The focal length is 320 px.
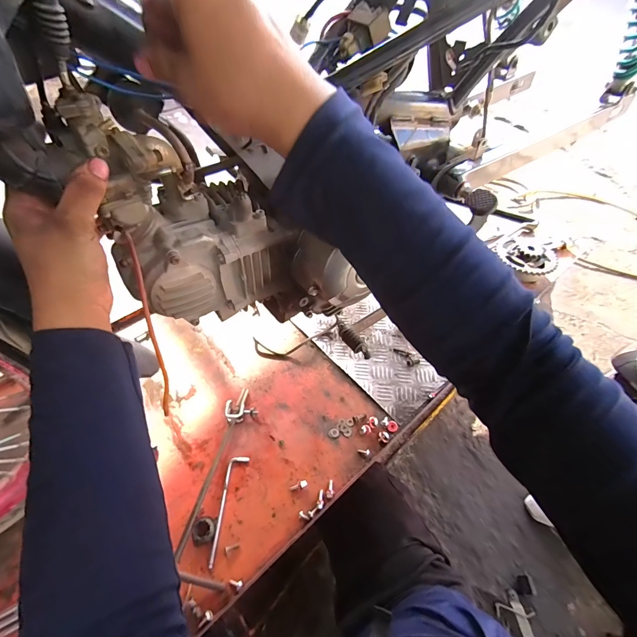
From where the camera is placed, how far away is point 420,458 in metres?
0.939

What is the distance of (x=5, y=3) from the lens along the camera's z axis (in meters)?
0.174

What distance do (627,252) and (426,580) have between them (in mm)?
1806

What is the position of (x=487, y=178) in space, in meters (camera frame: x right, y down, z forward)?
(0.641, -0.534, 1.233)

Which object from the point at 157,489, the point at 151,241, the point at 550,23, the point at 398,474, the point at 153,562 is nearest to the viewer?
the point at 153,562

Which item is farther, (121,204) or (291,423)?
(291,423)

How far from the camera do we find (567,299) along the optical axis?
133.7cm

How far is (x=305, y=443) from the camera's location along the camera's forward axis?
22.34 inches

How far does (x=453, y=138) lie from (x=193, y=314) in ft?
2.098

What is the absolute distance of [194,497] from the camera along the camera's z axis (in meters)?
0.518

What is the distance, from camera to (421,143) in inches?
17.56

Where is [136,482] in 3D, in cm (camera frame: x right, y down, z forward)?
(-14.0, 12.6, 24.9)

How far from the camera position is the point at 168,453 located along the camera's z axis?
0.562 meters

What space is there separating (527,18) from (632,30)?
23.6 cm

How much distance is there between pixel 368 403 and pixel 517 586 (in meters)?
0.601

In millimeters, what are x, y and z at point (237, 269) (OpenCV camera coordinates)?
(-93, -56, 374)

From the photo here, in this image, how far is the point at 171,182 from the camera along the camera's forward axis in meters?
0.324

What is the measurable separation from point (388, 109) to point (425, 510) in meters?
0.900

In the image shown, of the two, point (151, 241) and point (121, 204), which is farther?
point (151, 241)

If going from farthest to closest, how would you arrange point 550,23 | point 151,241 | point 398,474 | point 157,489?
point 398,474, point 550,23, point 151,241, point 157,489

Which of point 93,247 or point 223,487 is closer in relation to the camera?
point 93,247

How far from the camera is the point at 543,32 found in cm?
39.9

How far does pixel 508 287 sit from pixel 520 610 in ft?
2.905
